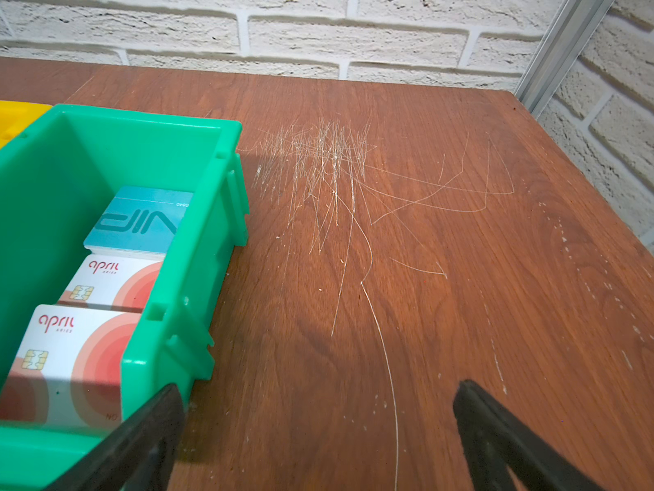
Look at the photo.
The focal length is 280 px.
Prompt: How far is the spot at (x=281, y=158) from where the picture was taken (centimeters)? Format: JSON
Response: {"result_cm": 28.2}

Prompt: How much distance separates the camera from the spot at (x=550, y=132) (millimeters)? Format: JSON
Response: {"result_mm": 405}

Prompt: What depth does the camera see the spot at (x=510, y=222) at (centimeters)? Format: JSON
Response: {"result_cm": 25.5}

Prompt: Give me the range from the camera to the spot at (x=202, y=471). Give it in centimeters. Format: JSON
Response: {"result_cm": 13.6}

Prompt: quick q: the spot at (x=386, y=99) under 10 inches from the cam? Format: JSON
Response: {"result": false}

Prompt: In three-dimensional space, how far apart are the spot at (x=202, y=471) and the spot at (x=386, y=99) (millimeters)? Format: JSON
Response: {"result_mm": 400}

